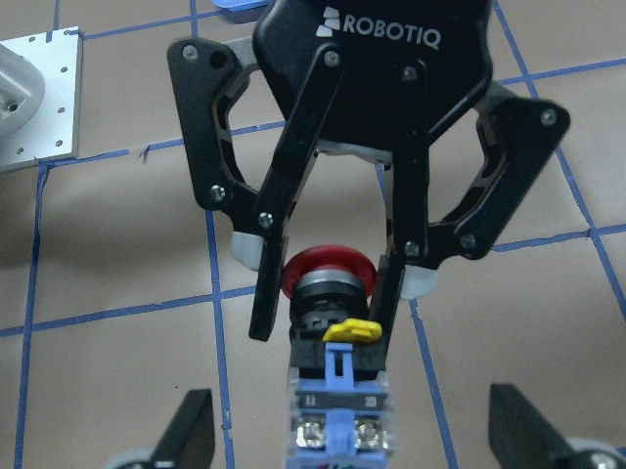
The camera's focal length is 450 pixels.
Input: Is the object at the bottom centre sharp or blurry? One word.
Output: Blurry
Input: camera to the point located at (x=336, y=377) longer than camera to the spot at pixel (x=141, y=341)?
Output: No
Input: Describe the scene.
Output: A black robotic gripper reaches in from the top, with its fingers around a dark object that has a red ring and a yellow piece, above a blurry blue and grey part. Behind it is a light brown surface marked with a grid of blue lines, with a pale plate at the upper left. Two blurry dark shapes, probably the camera's own gripper fingers, show at the bottom edge.
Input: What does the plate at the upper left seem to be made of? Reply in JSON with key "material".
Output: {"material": "metal"}
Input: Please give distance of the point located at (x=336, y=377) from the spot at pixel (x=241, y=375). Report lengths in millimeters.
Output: 381
